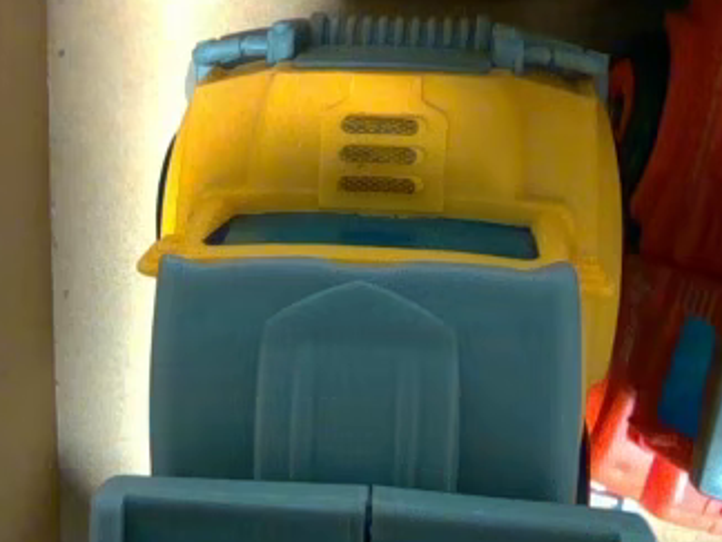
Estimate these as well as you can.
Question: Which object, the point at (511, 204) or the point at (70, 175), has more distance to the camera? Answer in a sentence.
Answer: The point at (70, 175) is more distant.

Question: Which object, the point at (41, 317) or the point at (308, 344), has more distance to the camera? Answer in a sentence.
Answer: The point at (41, 317) is more distant.

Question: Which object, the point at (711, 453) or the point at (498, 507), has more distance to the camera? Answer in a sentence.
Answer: The point at (711, 453) is more distant.

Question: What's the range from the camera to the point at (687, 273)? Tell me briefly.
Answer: Looks like 10.2 centimetres.

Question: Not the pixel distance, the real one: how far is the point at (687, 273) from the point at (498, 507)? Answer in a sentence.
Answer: They're about 5.6 centimetres apart.

